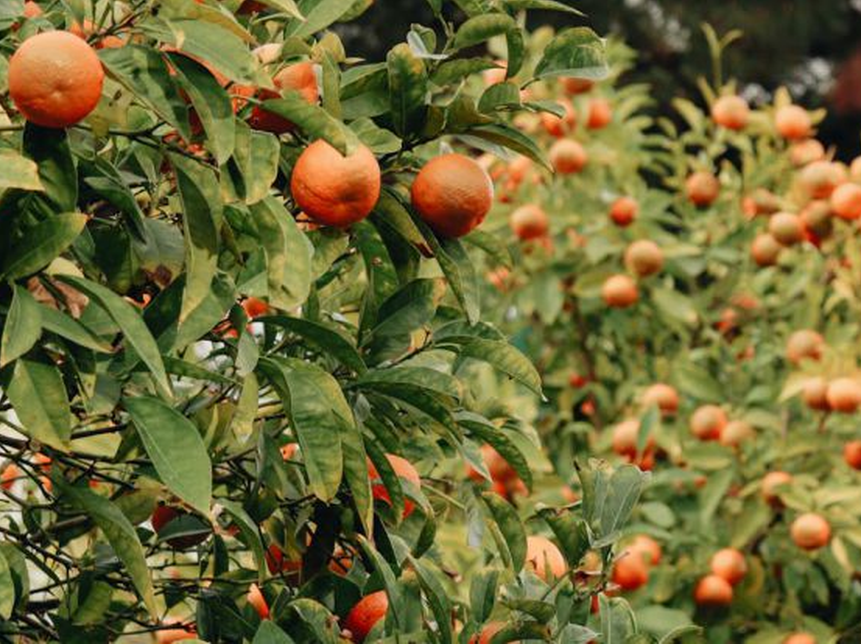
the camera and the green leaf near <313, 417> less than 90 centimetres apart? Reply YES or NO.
NO
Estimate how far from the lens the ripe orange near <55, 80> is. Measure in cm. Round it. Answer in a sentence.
From where the picture was taken, the ripe orange near <55, 80> is about 146 centimetres away.
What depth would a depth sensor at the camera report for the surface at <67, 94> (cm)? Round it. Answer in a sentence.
The surface at <67, 94> appears at a camera distance of 147 centimetres.
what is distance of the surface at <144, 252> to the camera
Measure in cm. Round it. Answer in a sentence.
The surface at <144, 252> sits 165 centimetres from the camera.
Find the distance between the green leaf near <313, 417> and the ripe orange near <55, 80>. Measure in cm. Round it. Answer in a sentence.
Between the green leaf near <313, 417> and the ripe orange near <55, 80>, the distance is 29 centimetres.
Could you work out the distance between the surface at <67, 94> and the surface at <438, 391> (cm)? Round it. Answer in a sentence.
A string stretched from the surface at <67, 94> to the surface at <438, 391> would measure 37 centimetres.
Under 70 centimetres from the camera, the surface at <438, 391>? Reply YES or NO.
NO
